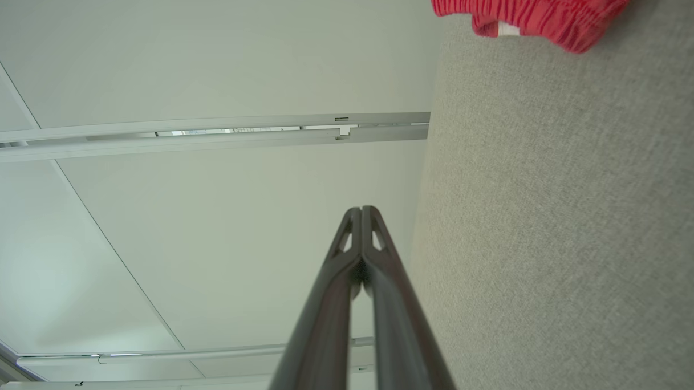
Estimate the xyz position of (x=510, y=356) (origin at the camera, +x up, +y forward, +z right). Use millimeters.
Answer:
(-126, 213, 127)

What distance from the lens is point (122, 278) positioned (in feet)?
2.72

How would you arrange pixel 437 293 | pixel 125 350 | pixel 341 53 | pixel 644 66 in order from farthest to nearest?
1. pixel 125 350
2. pixel 341 53
3. pixel 437 293
4. pixel 644 66

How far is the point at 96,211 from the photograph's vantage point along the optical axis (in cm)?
70.5

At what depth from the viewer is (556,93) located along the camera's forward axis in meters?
0.16

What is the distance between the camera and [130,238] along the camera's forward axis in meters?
0.75

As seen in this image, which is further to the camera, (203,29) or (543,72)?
(203,29)

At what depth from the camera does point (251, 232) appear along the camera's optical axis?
0.75 m

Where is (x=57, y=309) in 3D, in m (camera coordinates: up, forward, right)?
(-0.381, 0.894, -0.960)

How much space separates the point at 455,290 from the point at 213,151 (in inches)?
22.21

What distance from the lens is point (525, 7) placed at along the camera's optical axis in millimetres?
126

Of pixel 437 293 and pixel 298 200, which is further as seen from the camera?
pixel 298 200

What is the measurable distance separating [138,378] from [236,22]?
142.0 centimetres

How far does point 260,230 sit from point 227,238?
96mm

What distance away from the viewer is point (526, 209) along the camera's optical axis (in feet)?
0.64

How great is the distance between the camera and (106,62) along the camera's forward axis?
1.728ft

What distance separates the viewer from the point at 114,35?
504 millimetres

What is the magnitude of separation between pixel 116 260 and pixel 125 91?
506 mm

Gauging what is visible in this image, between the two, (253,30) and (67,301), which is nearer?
(253,30)

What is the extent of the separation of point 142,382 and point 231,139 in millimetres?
1236

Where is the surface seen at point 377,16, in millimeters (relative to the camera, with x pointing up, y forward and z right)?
(324, 498, 55)

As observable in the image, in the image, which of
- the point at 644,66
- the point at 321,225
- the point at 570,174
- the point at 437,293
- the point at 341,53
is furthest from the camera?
the point at 321,225

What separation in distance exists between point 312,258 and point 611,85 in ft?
2.50
